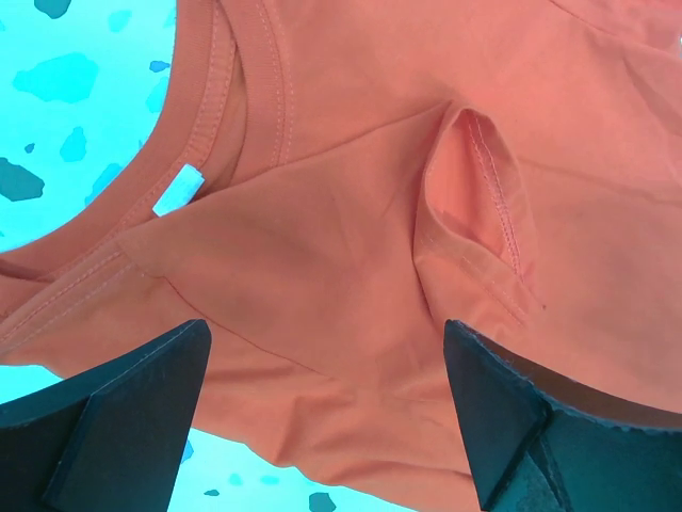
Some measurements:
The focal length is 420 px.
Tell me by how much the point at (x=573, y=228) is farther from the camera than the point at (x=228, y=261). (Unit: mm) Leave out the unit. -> 39
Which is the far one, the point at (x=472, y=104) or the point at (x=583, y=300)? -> point at (x=583, y=300)
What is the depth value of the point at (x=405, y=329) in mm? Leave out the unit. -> 242
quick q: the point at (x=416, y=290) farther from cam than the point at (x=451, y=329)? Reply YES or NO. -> YES.
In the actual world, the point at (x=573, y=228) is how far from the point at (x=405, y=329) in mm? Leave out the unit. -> 118
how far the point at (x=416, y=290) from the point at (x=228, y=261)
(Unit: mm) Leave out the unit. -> 104
